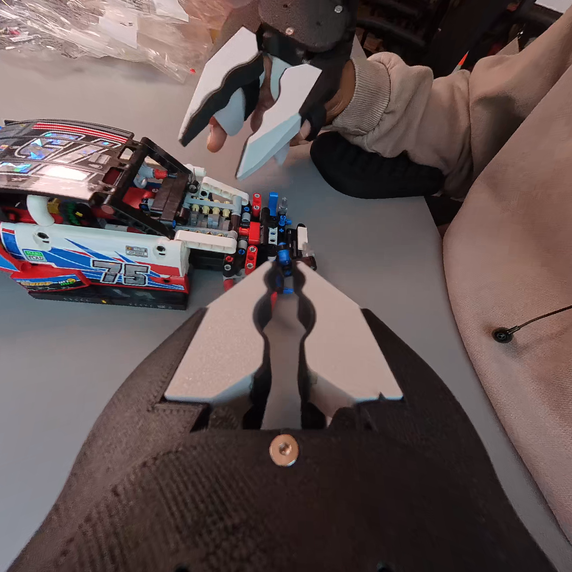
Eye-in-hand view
When the point at (77, 419) and the point at (502, 467) are compared by camera distance, the farther is the point at (502, 467).
Seen from the camera, the point at (257, 72) lies at a depth of 192 millimeters.
Seen from the camera, the point at (96, 296) lies at a depth of 164 millimeters.
From the lens, the point at (566, 281) is about 174 millimeters away.
The point at (500, 231) appears at a camera distance of 221 millimeters.
The depth of the point at (334, 261) is 231 millimeters.
Going straight from the point at (500, 231) to the point at (77, 419) covers 348 millimeters.
